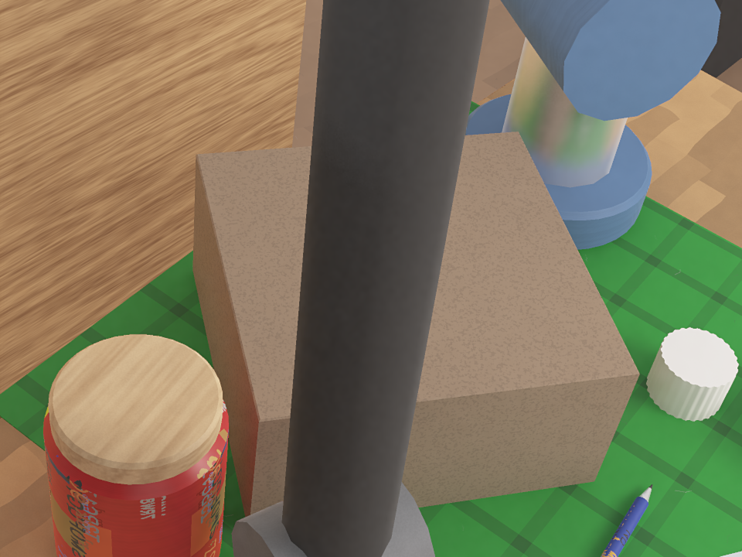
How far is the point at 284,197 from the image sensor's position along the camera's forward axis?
70.5cm

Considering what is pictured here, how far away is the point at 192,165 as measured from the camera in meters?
1.316

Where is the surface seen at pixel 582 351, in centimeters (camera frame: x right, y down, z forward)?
(10.9, 3.8, 65.0)

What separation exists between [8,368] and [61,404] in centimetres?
74.8

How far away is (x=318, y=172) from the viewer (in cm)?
38.6

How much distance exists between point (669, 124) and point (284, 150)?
1.177 feet

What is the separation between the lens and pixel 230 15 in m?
1.225

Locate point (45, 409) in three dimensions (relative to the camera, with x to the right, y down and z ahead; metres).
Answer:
(-0.181, 0.073, 0.703)

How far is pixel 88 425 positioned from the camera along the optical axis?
1.801ft

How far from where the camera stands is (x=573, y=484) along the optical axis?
70.9cm

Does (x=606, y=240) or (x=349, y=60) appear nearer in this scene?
(x=349, y=60)

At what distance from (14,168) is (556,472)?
620mm

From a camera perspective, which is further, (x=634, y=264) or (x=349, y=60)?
(x=634, y=264)

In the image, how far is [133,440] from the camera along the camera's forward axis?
21.50 inches

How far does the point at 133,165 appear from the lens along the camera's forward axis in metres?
1.239

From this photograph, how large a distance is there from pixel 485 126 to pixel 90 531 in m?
0.424

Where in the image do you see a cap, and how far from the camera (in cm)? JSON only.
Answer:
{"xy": [692, 374], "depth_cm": 73.7}

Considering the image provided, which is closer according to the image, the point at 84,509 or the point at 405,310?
the point at 405,310
